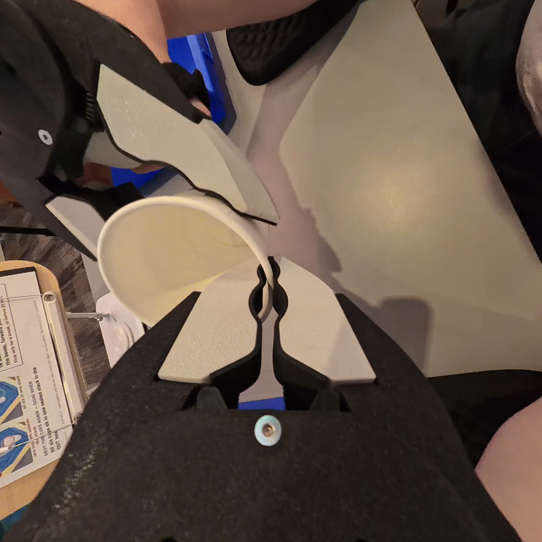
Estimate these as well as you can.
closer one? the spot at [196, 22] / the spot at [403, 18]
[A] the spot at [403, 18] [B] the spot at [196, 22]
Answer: B
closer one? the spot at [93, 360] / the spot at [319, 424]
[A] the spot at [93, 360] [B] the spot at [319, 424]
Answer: B
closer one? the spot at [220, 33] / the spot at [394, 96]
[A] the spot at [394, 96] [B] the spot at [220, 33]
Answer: A
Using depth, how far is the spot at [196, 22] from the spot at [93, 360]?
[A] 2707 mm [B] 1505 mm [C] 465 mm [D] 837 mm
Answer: A
